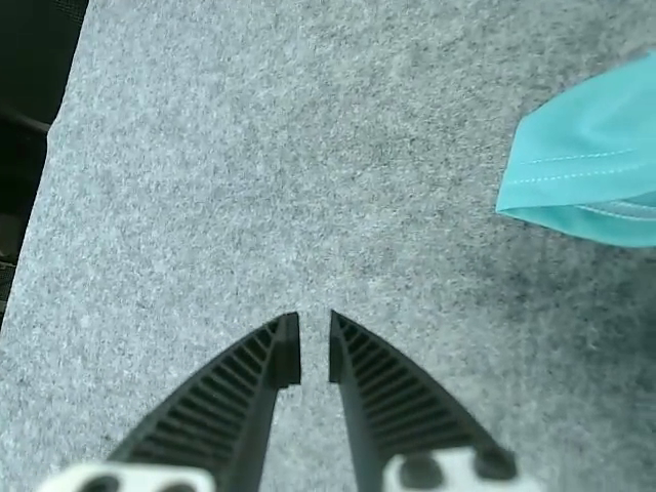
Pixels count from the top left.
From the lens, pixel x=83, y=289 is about 31.5 cm away.
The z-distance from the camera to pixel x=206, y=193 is 27.2 cm.
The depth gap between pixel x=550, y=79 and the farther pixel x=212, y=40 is 11.6 cm.
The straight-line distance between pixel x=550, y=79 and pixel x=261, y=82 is 15.4 cm.
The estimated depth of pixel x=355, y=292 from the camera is 20.9 cm.
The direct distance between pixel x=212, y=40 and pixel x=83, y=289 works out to 18.7 cm.
